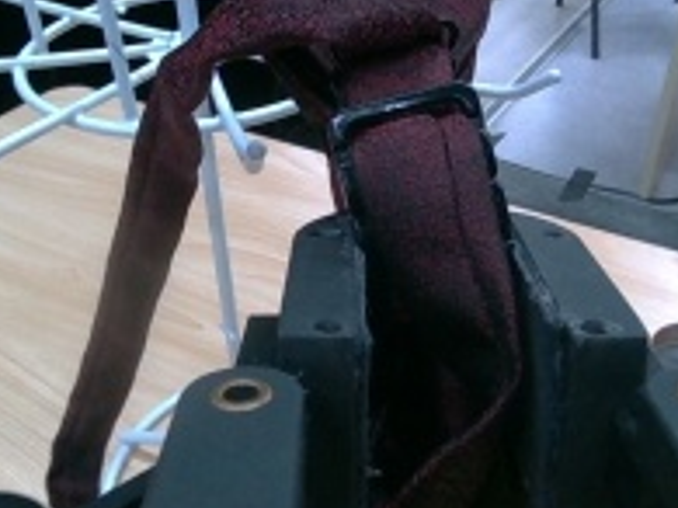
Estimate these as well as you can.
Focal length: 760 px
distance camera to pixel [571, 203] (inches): 65.0
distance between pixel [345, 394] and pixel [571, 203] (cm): 166.4
